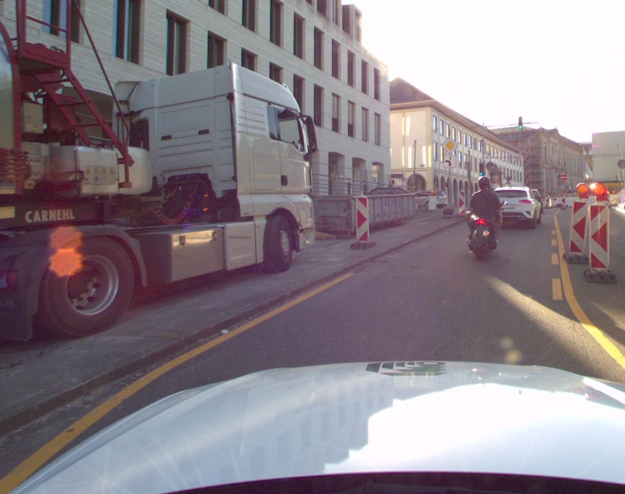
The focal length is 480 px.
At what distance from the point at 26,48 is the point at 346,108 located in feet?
99.1

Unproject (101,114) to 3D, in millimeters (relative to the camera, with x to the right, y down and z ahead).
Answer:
(-2297, -1500, 5802)

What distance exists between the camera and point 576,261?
889 cm

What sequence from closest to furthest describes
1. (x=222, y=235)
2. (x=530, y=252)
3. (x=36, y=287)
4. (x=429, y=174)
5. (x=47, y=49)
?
(x=36, y=287)
(x=47, y=49)
(x=222, y=235)
(x=530, y=252)
(x=429, y=174)

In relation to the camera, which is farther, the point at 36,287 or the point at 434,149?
the point at 434,149

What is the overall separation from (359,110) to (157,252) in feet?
102

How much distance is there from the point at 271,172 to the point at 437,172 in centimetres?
4755

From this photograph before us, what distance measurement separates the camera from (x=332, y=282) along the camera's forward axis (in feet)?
25.7

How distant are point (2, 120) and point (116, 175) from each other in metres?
1.25

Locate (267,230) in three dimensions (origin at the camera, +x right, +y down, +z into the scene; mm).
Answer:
(-653, -288, 8250)

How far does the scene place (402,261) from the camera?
32.1 ft

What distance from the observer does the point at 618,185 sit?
44.5 meters

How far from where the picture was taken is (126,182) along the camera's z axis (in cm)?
640

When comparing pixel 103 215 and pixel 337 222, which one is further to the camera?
pixel 337 222

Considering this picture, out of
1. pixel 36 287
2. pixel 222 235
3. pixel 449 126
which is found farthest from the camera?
pixel 449 126

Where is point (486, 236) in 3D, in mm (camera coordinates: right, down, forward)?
(3435, -173, 9092)

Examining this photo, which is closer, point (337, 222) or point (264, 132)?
point (264, 132)

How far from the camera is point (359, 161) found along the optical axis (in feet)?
129

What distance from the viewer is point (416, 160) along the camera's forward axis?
51.9m

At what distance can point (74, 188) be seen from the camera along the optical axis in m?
5.59

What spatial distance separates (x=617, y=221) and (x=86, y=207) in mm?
18797

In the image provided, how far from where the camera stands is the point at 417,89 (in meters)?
60.1

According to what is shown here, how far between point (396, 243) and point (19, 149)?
334 inches
